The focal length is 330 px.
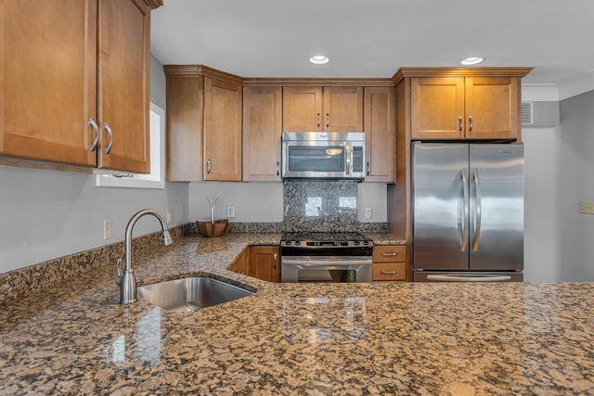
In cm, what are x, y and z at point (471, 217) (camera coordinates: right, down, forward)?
(141, 16, 268)

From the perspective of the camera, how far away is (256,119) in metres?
3.04

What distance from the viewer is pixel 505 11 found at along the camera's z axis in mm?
1889

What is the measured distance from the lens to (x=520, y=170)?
2695 millimetres

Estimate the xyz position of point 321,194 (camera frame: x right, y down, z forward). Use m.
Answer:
(0.25, -0.04, 3.43)

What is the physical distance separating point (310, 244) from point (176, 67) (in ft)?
6.04

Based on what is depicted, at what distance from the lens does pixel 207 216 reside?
3375 millimetres

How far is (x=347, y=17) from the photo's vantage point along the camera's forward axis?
6.40 feet

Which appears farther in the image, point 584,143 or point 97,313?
point 584,143

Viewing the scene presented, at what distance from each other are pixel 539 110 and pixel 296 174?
8.35 feet

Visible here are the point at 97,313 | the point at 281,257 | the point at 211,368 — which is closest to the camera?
the point at 211,368

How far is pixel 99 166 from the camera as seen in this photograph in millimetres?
1163

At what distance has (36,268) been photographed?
129 centimetres

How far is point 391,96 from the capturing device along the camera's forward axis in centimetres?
306

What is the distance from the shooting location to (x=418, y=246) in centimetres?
275

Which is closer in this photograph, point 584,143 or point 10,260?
point 10,260

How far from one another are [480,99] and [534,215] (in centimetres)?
146

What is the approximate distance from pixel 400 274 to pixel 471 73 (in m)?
1.80

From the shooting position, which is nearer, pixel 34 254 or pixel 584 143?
pixel 34 254

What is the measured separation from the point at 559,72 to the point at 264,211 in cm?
293

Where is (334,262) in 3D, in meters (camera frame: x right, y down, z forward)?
(0.31, 0.54, 2.75)

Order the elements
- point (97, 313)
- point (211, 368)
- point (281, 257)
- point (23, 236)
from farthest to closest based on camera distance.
point (281, 257), point (23, 236), point (97, 313), point (211, 368)

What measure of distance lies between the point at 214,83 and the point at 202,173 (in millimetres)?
794
